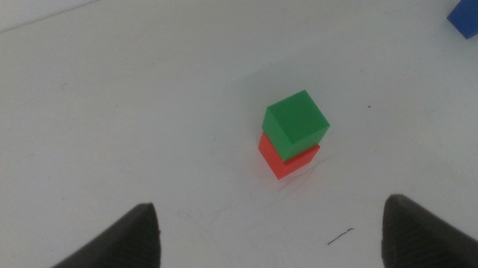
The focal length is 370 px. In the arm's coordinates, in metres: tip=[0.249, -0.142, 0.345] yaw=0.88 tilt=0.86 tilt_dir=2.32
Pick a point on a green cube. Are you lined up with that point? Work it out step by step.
Green cube: pixel (295, 125)
Going straight down, the gripper lands: below the image
Gap right in the image ≈ 0.061 m
Gap up in the image ≈ 0.157 m
Image right, in the arm's axes = (cos(yaw), sin(yaw)) = (cos(0.88), sin(0.88)) = (0.637, 0.771)
Image up, in the arm's axes = (-sin(yaw), cos(yaw)) = (-0.771, 0.637)
Move = gap right * image right + gap up * image up = 0.061 * (0.637, 0.771) + 0.157 * (-0.771, 0.637) = (-0.082, 0.147) m
Goal = tip + move = (0.249, -0.142) + (-0.082, 0.147) = (0.167, 0.005) m
Length of the move = sqrt((-0.082)^2 + 0.147^2) = 0.168 m
Lined up (within 0.02 m)? 0.168 >= 0.02, so no
